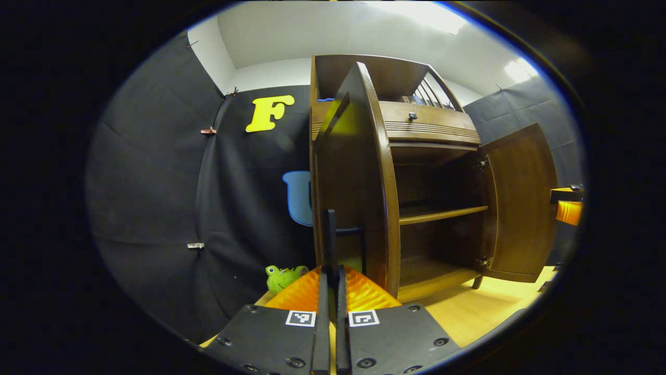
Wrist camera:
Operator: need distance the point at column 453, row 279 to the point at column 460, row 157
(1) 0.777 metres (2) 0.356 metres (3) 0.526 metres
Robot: 3
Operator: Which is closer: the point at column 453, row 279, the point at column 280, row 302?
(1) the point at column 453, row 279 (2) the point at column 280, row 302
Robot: 2
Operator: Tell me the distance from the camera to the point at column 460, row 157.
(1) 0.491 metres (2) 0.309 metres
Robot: 1
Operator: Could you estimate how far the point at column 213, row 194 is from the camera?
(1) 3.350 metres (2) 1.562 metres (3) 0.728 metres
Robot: 3
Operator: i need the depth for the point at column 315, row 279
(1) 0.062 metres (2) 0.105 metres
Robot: 2
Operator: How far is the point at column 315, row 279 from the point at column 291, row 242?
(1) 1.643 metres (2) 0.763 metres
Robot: 2
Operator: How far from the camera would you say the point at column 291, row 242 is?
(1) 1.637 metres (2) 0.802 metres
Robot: 2
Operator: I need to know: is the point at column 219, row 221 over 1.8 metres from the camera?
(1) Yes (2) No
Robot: 2
